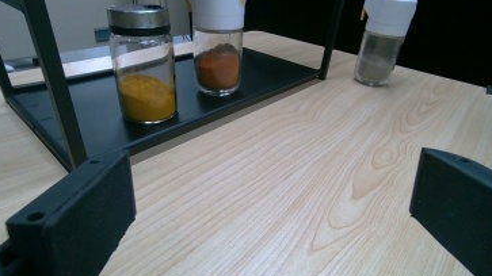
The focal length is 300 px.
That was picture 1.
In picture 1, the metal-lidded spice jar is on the left.
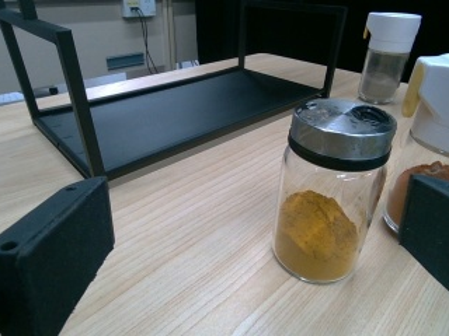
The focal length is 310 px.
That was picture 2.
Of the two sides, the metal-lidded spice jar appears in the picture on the right.
